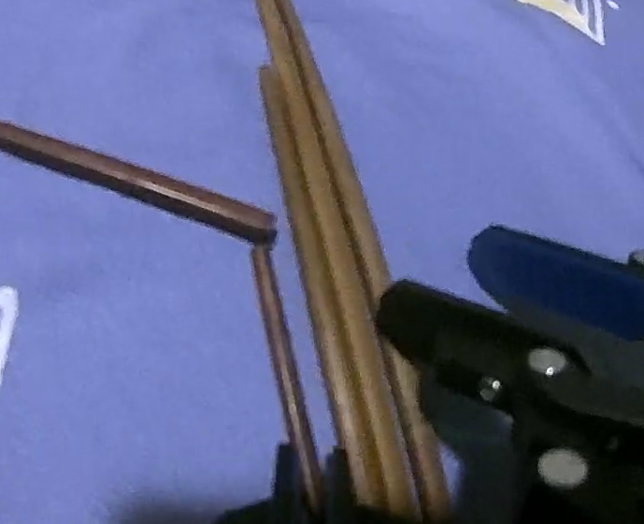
Find the distance between pixel (49,155) and the camera.
0.142 meters
How far is pixel (194,23) beyond pixel (296,298) as seen from the camera?
0.037 meters
Roughly how much farther back than pixel (151,379) is pixel (379,53)?
0.070 meters
Is the separation between pixel (150,40) and the camera under 0.072 meters?
no
Work out how far pixel (166,269) is from the camera's viewpoint.
0.139 meters
How much is the distance from pixel (296,298) to pixel (49,155)?
0.077 meters
